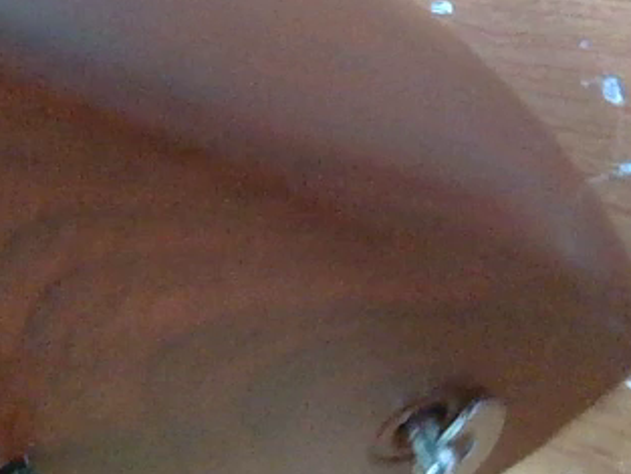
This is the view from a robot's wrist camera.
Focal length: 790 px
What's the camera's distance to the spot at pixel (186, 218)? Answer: Looks like 7.2 cm.
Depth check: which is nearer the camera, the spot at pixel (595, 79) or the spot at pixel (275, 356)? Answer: Pretty sure it's the spot at pixel (275, 356).
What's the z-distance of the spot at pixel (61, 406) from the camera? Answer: About 8.7 cm.
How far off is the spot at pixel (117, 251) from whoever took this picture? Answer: The camera is 7.3 cm from the spot at pixel (117, 251).
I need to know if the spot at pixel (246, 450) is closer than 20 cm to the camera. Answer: yes
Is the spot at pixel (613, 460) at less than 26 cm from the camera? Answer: yes
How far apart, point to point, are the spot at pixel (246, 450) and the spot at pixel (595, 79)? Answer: About 10.7 cm.
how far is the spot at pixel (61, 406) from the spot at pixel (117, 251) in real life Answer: Somewhere around 2.5 cm.
